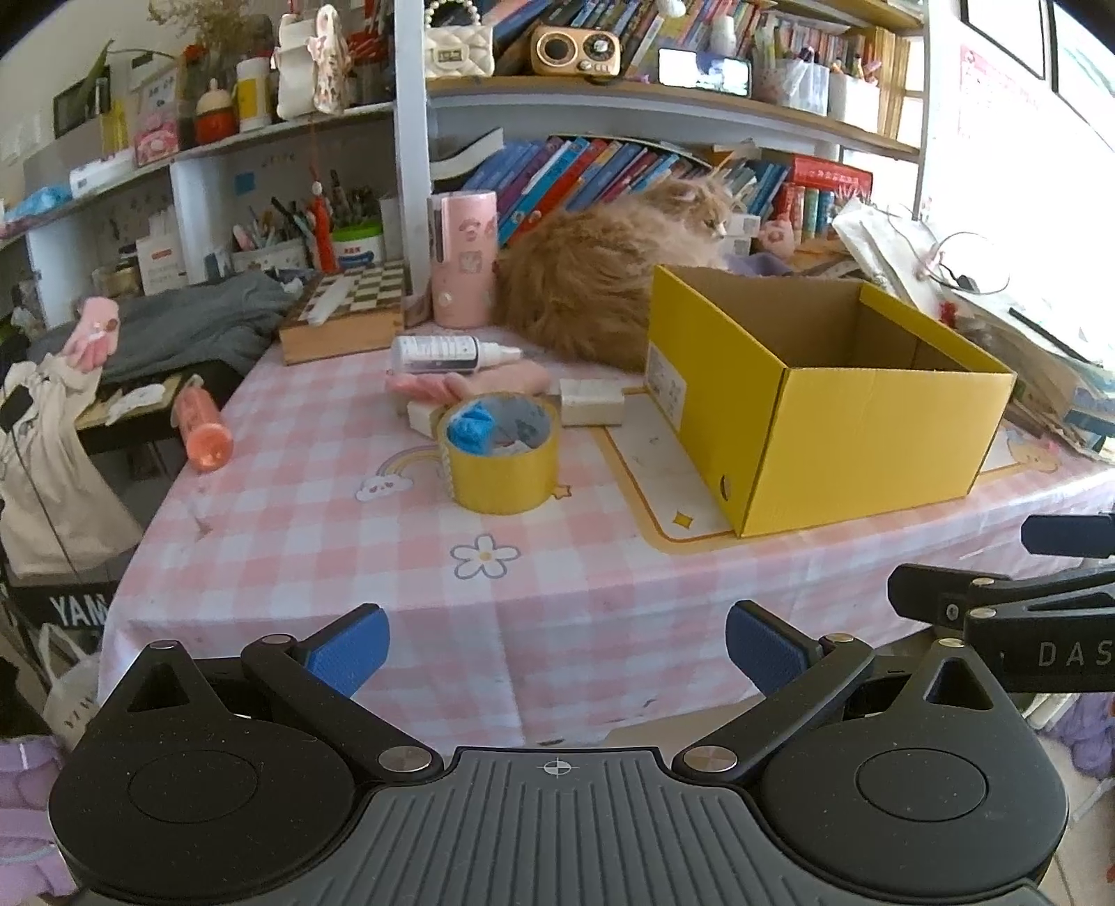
Q1. If someone dragged the chessboard box @ <349, 307> to the yellow tape roll, would that drag bring the object closer to the camera or farther from it?
A1. closer

Q2. In this wrist-camera shot, is the open yellow cardboard box @ <865, 426> to the right or the left of the yellow tape roll?
A2. right

Q3. The chessboard box @ <349, 307> is fixed in place; which horizontal direction should the orange cat be shifted to reach it?
A3. left

